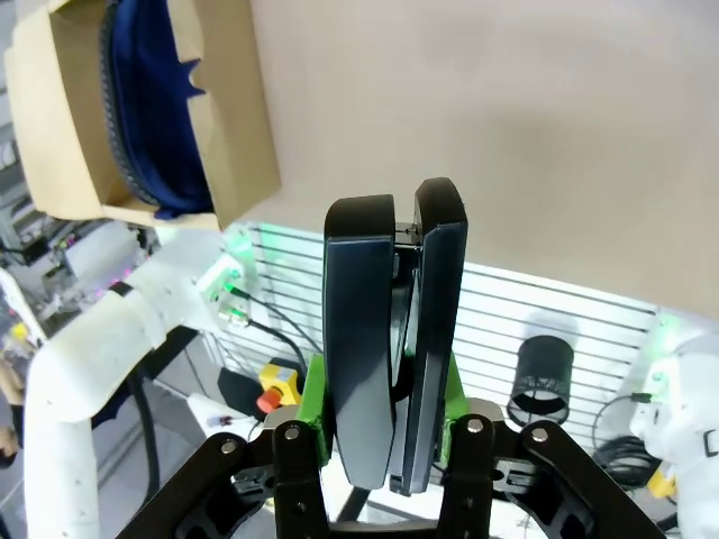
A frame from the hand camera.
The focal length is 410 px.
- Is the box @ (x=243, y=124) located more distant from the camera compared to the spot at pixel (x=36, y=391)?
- no
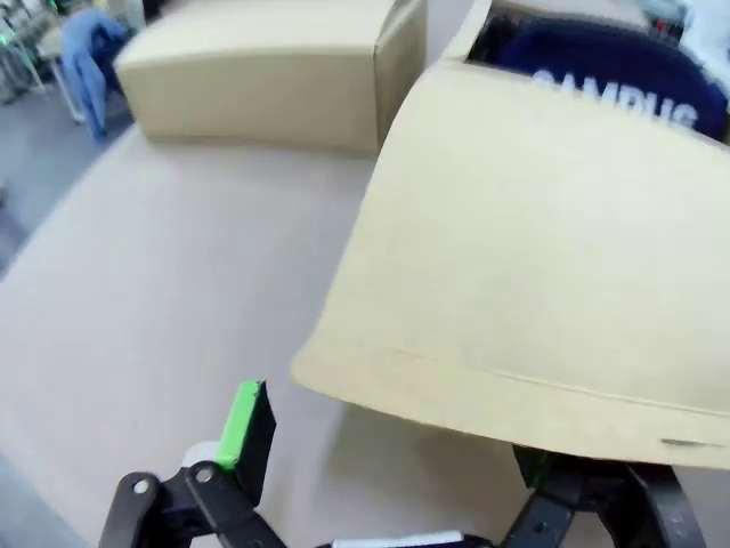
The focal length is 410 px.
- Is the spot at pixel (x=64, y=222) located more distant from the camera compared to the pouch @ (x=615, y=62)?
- yes
